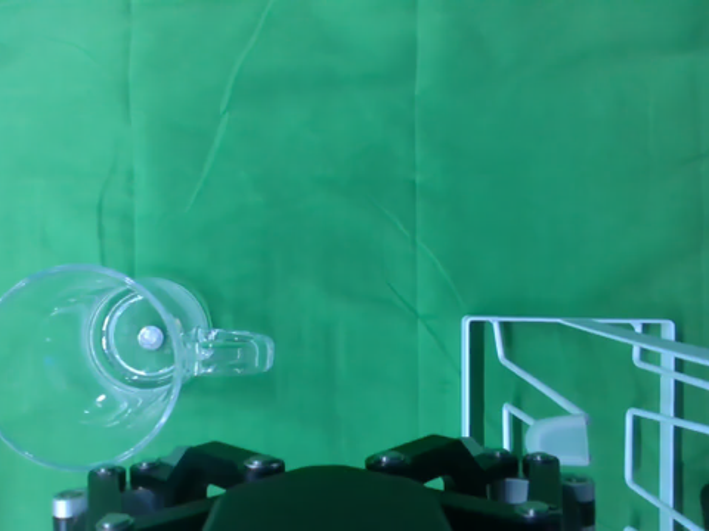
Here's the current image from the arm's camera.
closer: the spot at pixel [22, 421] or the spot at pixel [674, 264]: spot at pixel [22, 421]
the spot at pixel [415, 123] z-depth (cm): 41.8
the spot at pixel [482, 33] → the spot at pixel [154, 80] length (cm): 20.6
